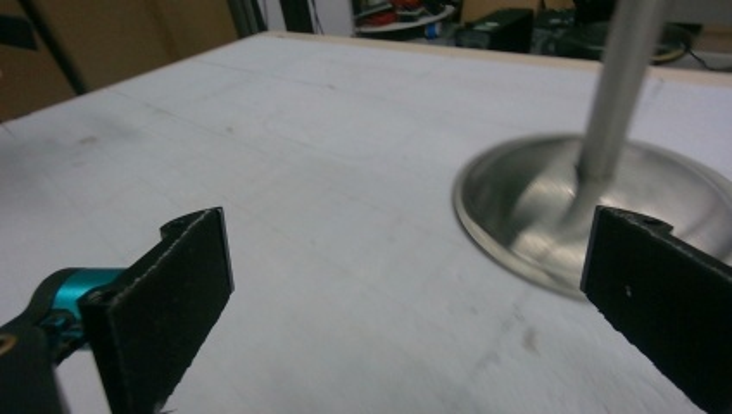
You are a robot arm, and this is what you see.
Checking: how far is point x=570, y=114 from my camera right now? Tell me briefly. The distance from the camera to point x=570, y=114 is 28.6 cm.
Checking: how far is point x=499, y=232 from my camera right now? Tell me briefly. The distance from the camera to point x=499, y=232 is 19.1 cm.
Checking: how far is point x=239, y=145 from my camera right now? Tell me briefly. The distance from the camera to point x=239, y=145 is 31.9 cm.
